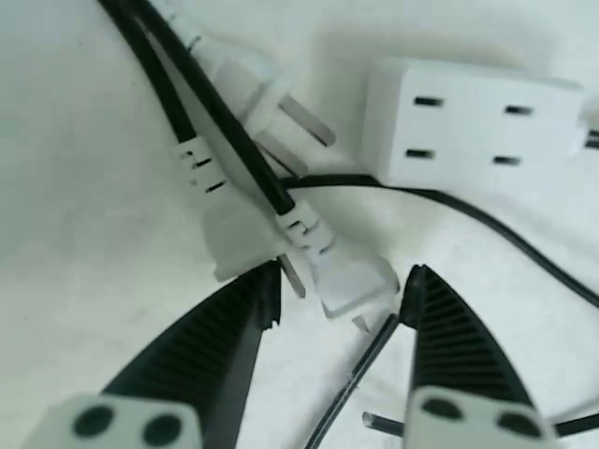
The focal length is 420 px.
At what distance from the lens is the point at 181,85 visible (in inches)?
4.49

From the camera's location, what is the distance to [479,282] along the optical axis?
0.137 metres

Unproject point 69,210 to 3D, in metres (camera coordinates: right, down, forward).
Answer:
(-0.067, -0.004, 0.118)

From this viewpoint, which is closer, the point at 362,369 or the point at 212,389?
the point at 212,389

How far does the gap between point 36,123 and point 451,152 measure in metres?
0.106

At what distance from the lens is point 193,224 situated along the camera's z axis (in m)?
0.123

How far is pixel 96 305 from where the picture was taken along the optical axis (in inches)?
5.07

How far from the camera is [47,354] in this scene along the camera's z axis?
133mm

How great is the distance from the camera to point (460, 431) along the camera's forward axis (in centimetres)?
7.0

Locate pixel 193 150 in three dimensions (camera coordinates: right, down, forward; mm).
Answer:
(-31, -20, 115)

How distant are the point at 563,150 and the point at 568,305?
0.062 metres

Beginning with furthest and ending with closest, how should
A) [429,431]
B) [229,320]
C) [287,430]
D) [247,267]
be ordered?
[287,430] > [247,267] > [229,320] > [429,431]

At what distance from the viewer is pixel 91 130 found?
111 mm

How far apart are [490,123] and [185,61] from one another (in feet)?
0.254

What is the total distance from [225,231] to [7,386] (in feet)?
0.296

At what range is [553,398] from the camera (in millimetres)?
156

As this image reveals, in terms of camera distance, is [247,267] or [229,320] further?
[247,267]

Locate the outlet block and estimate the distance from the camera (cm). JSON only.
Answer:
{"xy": [468, 126], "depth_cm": 10.4}
